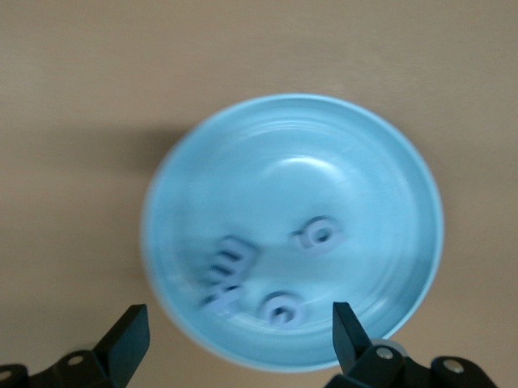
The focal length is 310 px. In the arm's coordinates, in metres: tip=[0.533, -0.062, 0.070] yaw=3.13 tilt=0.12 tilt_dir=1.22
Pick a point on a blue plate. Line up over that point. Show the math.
Blue plate: pixel (299, 191)
Going straight down, the gripper lands at: (248, 256)
Gap right in the image ≈ 0.037 m
Gap up in the image ≈ 0.048 m
Image right, in the arm's axes = (cos(yaw), sin(yaw)) = (cos(3.13), sin(3.13)) = (-1.000, 0.012)
Image up, in the arm's axes = (-sin(yaw), cos(yaw)) = (-0.012, -1.000)
Move = gap right × image right + gap up × image up = 0.037 × (-1.000, 0.012) + 0.048 × (-0.012, -1.000) = (-0.038, -0.048) m
New position = tip + move = (0.533, -0.062) + (-0.038, -0.048) = (0.495, -0.110) m
Length of the move = √((-0.038)² + (-0.048)²) = 0.061 m
Already lined up (within 0.02 m)? 0.061 ≥ 0.02, so no
